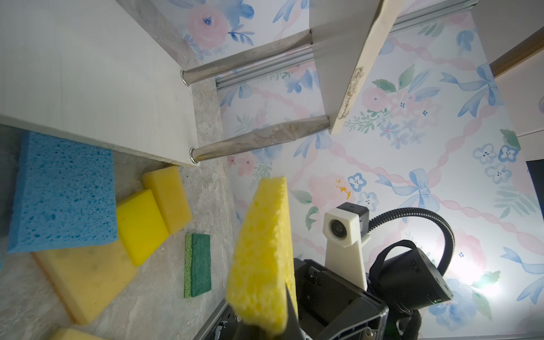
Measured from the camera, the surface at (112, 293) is 231 millimeters away.
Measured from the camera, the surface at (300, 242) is 725 millimeters away.
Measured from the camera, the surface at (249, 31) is 623 millimeters away.
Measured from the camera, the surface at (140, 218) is 284 millimeters away.
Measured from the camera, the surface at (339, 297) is 202 millimeters away.
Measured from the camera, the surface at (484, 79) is 635 millimeters away.
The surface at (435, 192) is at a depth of 634 millimeters.
